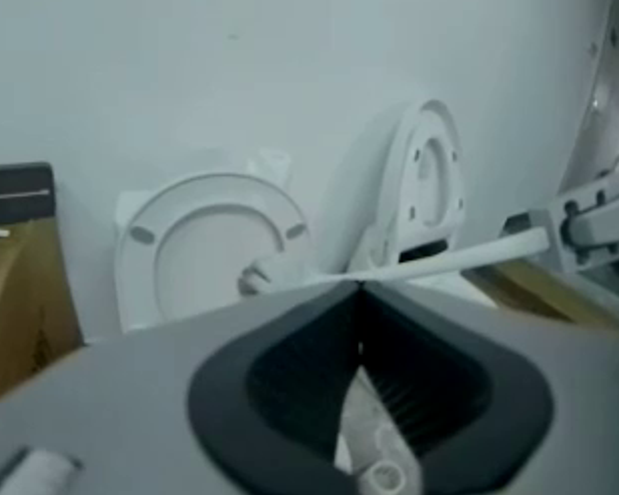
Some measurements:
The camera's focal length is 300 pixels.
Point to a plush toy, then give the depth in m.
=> Plush toy not found
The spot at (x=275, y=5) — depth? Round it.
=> Around 0.58 m
